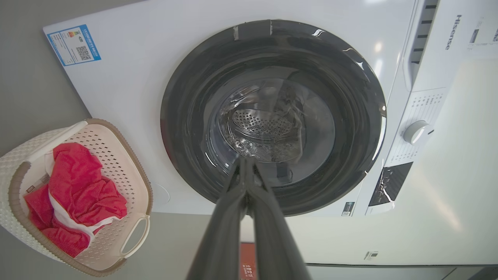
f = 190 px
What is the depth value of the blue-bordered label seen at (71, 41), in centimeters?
40.9

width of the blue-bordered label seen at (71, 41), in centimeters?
7.4

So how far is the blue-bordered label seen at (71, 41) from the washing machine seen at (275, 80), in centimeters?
46.8

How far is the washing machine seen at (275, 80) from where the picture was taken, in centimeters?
43.0

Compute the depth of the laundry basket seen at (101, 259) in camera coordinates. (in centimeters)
42.4

